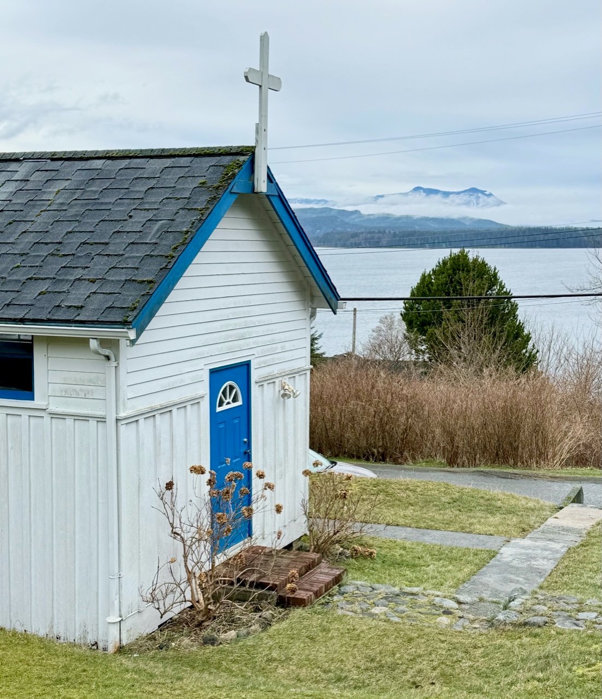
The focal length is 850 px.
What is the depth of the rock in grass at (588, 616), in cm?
773.4
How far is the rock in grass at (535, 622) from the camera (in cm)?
757.4
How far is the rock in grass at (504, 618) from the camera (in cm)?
771.5
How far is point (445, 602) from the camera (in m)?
8.438
